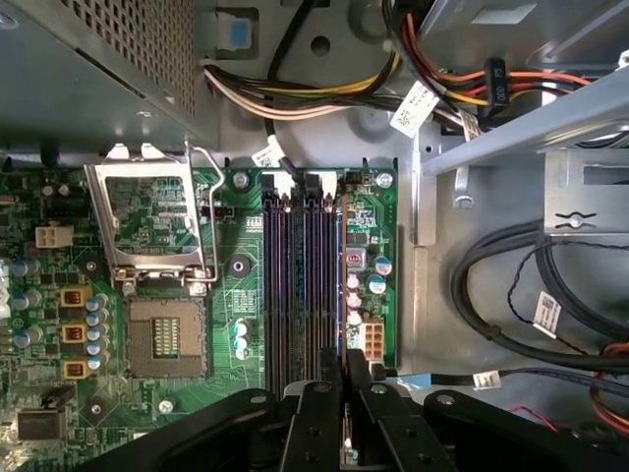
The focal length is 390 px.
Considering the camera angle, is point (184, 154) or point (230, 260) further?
point (230, 260)

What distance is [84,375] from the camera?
192mm

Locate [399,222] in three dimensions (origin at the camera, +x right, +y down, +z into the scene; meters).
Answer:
(0.044, -0.009, 0.205)

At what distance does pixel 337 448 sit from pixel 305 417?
0.051 ft

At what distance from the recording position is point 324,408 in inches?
3.98

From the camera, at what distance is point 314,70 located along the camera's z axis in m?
0.201

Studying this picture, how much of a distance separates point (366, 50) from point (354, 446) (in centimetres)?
18.3

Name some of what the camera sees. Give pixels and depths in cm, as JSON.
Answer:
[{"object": "open CPU socket", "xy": [166, 340], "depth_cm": 19.8}, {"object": "metal drive bracket", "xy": [551, 119], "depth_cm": 9.1}, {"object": "ram", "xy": [342, 284], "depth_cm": 18.8}]

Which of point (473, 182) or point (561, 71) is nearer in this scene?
point (561, 71)

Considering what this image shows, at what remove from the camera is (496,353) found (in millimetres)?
214

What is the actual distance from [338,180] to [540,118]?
0.344ft

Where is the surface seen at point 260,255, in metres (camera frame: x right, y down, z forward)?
(-0.028, 0.007, 0.197)

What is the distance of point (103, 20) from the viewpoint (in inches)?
3.52

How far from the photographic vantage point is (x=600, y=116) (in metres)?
0.079

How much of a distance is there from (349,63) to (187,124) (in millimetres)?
97

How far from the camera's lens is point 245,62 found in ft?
0.656

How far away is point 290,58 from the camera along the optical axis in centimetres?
20.1

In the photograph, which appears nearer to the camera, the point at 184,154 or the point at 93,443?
the point at 184,154
